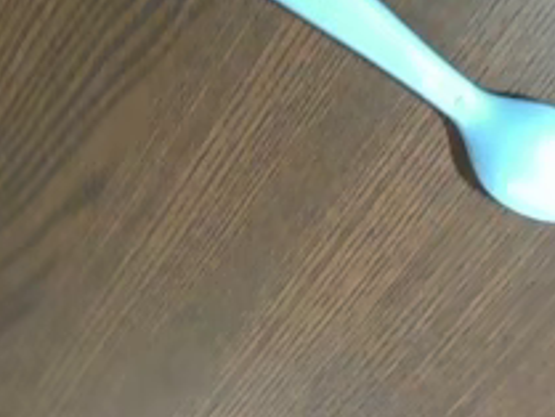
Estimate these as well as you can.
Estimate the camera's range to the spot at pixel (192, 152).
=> Maybe 26.7 centimetres.
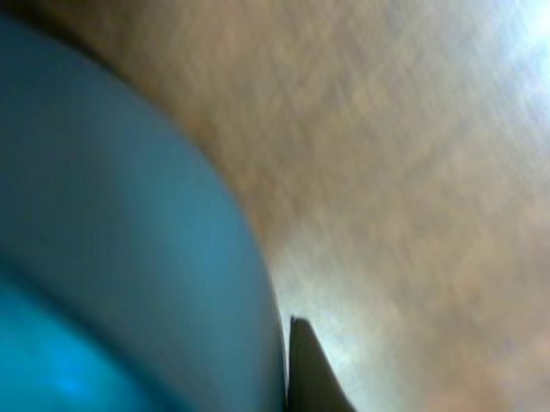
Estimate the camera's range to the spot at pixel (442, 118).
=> Maybe 8.5 centimetres.
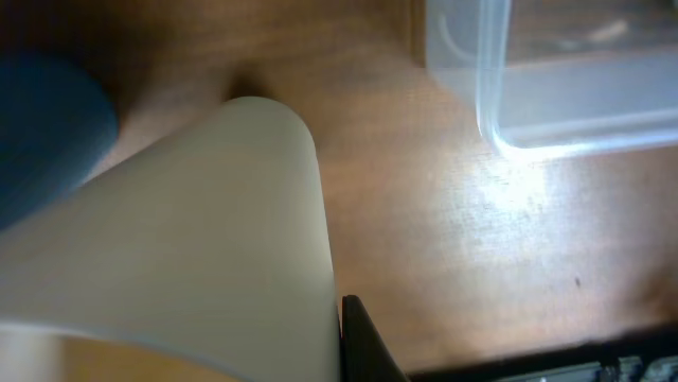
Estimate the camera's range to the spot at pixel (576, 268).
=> Maybe 32.0 centimetres.
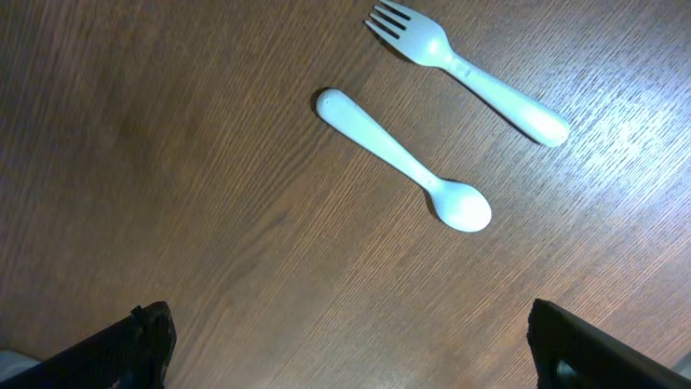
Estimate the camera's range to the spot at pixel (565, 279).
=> Maybe 29.1 centimetres.
